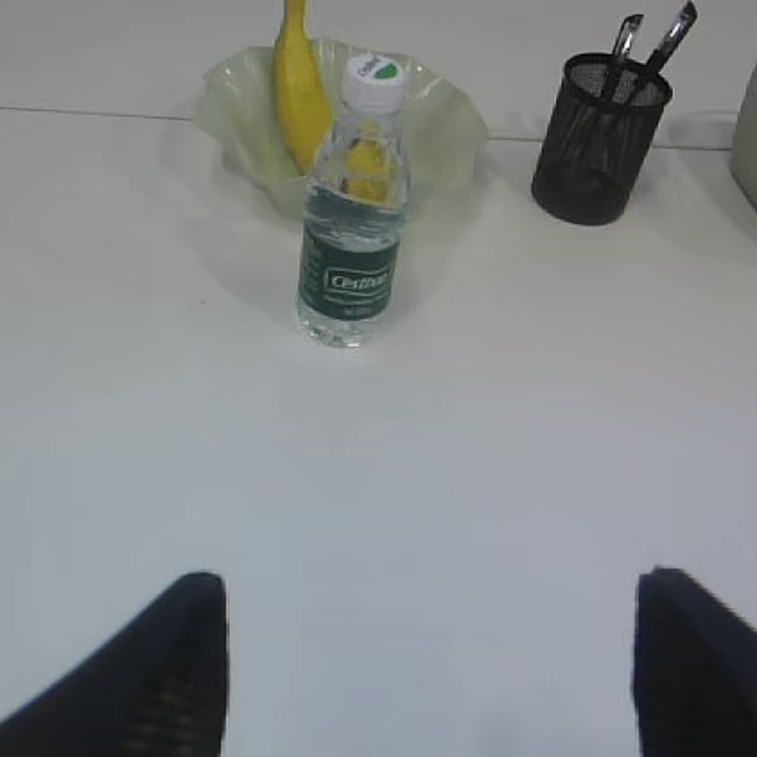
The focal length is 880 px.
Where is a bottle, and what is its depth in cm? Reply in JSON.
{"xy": [357, 180], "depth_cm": 48.0}
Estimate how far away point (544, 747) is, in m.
0.408
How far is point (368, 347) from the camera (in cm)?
57.1
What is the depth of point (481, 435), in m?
0.534
